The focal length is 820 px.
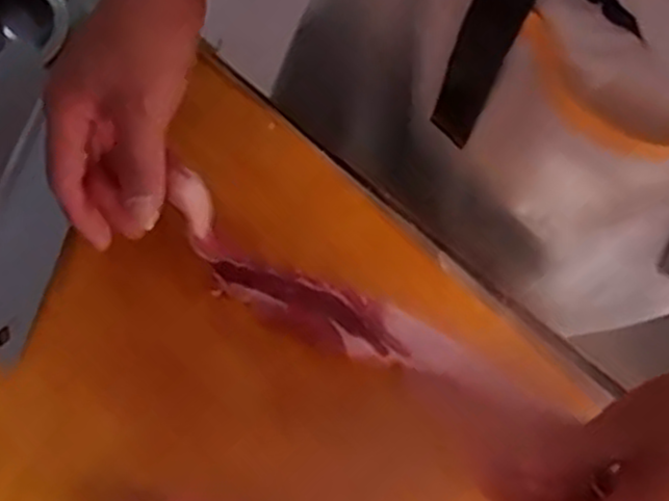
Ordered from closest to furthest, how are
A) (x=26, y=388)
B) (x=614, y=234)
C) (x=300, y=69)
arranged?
(x=26, y=388) → (x=614, y=234) → (x=300, y=69)

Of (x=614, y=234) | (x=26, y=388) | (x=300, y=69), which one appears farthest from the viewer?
(x=300, y=69)

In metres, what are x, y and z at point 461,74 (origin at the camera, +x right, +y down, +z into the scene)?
(0.077, -0.110, 0.514)

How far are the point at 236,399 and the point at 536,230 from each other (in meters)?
0.25

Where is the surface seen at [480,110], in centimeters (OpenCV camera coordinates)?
(9.0, -8.9, 52.7)

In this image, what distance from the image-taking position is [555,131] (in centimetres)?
50.2

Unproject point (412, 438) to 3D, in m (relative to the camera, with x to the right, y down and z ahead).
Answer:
(0.045, 0.114, 0.521)

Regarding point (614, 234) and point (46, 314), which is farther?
point (614, 234)

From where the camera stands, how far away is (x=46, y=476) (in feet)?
1.60

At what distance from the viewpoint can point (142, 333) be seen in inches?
20.31

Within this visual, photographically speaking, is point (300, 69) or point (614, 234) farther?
point (300, 69)

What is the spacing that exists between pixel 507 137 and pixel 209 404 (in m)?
0.25

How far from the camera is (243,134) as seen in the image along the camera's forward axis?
55.0cm

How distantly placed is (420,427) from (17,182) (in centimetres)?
31.0

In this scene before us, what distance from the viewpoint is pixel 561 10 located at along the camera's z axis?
42.6 centimetres

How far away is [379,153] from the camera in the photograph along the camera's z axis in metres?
0.78

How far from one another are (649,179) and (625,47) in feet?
0.40

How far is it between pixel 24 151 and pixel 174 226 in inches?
4.78

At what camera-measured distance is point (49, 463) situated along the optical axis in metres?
0.49

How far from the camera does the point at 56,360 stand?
511 mm

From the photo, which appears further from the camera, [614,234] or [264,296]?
[614,234]

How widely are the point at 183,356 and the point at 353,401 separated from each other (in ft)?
0.36

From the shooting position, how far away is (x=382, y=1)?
0.63 m
